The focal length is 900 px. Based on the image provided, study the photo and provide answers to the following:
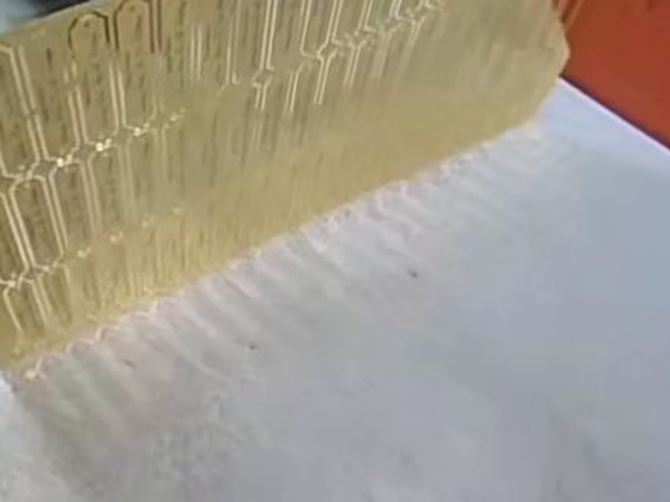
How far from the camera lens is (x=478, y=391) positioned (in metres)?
0.40

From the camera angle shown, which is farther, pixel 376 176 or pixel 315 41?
pixel 376 176

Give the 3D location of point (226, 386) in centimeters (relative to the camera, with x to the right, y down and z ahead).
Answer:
(-4.6, 5.8, 38.7)

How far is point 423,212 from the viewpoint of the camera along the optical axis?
0.45m

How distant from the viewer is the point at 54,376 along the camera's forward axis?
0.38 m

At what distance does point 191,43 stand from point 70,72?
39 mm

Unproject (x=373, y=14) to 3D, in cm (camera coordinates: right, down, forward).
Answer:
(1.4, -8.4, 31.7)

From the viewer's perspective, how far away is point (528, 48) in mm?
412

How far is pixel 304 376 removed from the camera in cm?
39.8

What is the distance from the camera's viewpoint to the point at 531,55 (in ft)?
1.38

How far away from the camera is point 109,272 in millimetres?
365

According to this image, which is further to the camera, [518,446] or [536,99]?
[536,99]

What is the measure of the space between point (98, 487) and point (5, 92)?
0.591 feet

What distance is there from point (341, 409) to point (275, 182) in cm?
10.1

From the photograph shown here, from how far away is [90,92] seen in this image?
0.856ft

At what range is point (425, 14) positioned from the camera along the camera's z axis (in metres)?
0.34

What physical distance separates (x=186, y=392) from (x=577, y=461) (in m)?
0.16

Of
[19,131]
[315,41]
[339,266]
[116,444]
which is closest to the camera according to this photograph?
[19,131]

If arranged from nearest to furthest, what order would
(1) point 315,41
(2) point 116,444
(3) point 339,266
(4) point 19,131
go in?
1. (4) point 19,131
2. (1) point 315,41
3. (2) point 116,444
4. (3) point 339,266

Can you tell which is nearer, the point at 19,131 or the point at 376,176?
the point at 19,131

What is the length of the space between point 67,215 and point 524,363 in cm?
20.9

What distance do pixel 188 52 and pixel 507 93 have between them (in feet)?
0.69

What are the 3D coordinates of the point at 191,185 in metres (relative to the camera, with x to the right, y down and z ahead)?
(-0.055, -0.025, 0.345)
